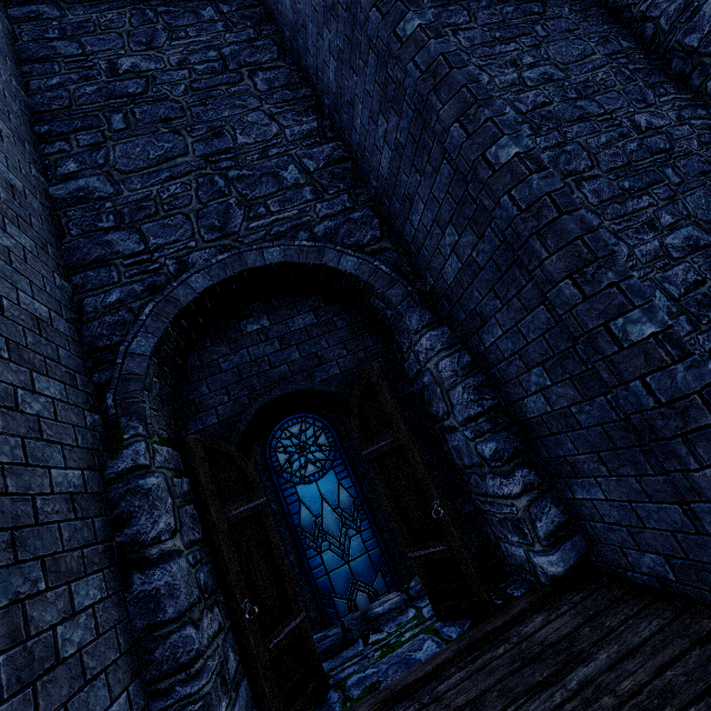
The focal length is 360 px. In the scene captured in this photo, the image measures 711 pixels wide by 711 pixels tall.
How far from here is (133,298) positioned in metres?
3.79

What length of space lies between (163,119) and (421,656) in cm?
679

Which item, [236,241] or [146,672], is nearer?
[146,672]

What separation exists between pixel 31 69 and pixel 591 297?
7.28m

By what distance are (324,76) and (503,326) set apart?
4.03 metres

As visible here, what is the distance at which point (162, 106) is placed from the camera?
15.7 ft

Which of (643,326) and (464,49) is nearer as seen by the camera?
(643,326)

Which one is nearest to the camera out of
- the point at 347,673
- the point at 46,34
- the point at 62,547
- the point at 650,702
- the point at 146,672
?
the point at 650,702

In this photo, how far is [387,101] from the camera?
11.5 feet

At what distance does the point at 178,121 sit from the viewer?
4719mm

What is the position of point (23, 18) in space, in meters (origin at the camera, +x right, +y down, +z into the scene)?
(-4.78, -4.86, 5.12)

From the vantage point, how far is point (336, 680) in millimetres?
3455

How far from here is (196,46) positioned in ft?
17.3

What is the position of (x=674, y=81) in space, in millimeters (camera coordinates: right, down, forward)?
(5485, -4703, 6105)

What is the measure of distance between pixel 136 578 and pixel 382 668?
7.68 feet

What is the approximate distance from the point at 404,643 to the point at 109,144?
6.64 m

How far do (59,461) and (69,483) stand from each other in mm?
175

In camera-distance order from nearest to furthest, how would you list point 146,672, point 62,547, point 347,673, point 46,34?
1. point 62,547
2. point 146,672
3. point 347,673
4. point 46,34

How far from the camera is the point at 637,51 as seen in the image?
6.32 meters

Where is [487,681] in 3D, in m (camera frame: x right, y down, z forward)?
(0.93, 2.31, 2.51)

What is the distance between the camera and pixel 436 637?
3.39 meters

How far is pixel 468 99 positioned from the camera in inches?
107

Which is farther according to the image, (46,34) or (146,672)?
(46,34)
